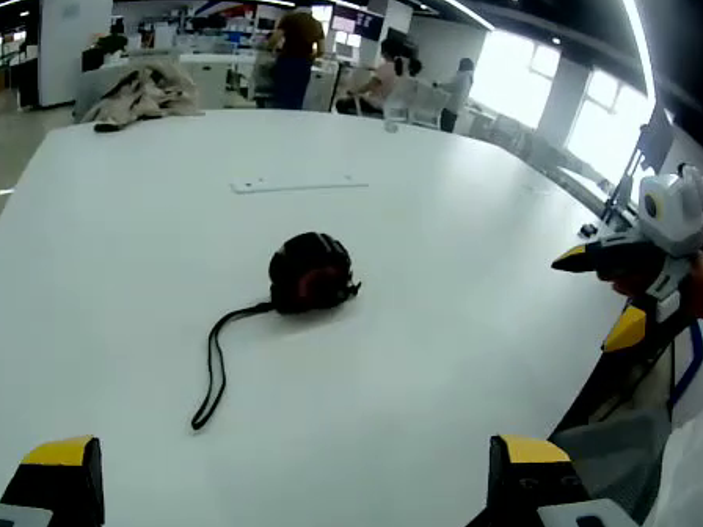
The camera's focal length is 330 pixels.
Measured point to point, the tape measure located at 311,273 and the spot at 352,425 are 0.16 meters apart.
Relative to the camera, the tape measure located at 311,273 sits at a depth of 0.34 meters.
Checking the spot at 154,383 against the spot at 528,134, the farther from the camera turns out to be the spot at 528,134.
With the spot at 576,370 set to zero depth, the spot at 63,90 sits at 2.58 meters.
